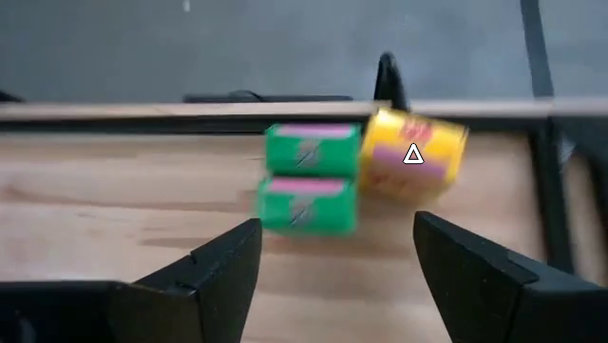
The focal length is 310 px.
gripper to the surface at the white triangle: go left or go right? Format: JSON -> {"estimate": "right"}
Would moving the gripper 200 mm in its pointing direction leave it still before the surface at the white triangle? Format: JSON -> {"estimate": false}
